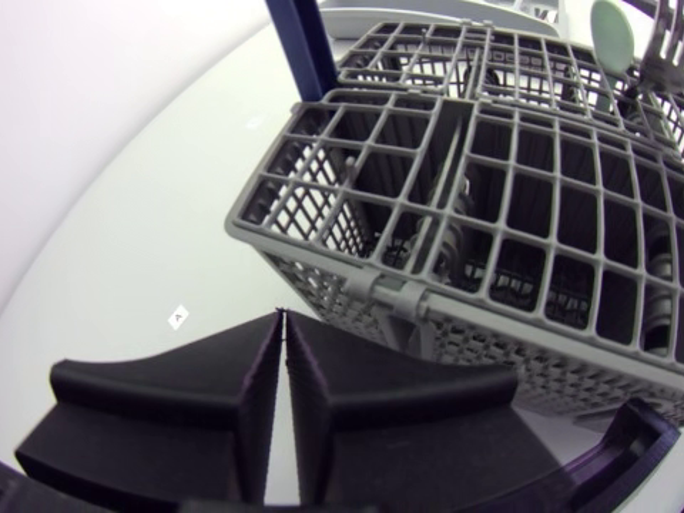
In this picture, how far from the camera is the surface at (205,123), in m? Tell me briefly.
Approximately 0.38 metres.

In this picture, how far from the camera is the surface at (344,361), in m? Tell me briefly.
Approximately 0.06 metres.

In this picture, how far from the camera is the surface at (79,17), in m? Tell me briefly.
Approximately 0.27 metres.

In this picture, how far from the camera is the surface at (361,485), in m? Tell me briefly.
Approximately 0.03 metres.

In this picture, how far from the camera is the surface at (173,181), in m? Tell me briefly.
Approximately 0.33 metres.

